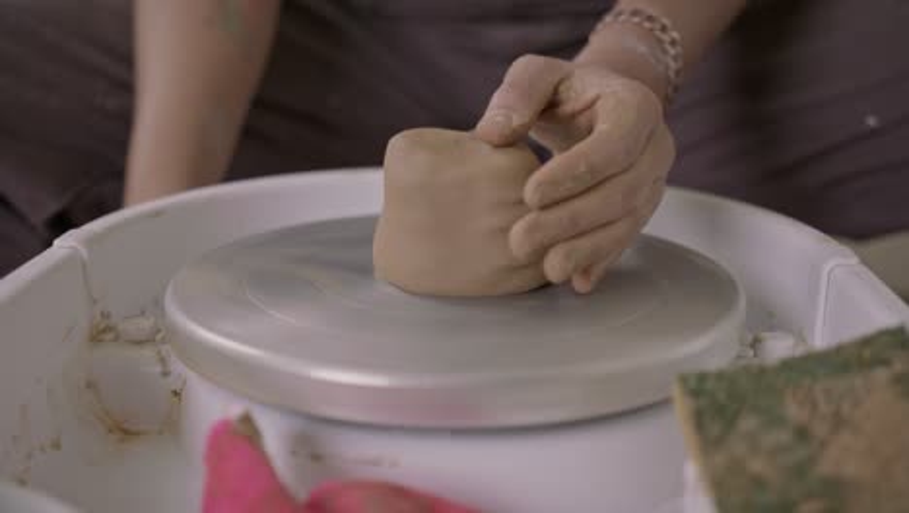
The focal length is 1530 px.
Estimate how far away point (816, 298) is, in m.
0.818
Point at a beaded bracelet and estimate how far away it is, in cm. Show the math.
Pixel: (661, 35)
Endpoints: (624, 8), (680, 80)
Apparent size = sqrt((680 - 624)^2 + (80 - 8)^2) = 91 px
True size: about 5.7 cm
Depth = focal length * true size / apparent size = 1530 * 5.7 / 91 = 95.8 cm
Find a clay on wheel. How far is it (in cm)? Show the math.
Pixel: (453, 216)
Endpoints: (436, 129), (467, 296)
Apparent size = sqrt((467 - 436)^2 + (296 - 129)^2) = 170 px
True size: about 8.2 cm
Depth = focal length * true size / apparent size = 1530 * 8.2 / 170 = 73.8 cm
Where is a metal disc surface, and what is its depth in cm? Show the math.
Pixel: (437, 342)
Endpoints: (169, 323), (737, 342)
Apparent size = sqrt((737 - 169)^2 + (342 - 323)^2) = 568 px
True size: about 26.8 cm
Depth = focal length * true size / apparent size = 1530 * 26.8 / 568 = 72.2 cm
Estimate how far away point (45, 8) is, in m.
1.197
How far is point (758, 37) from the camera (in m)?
1.138
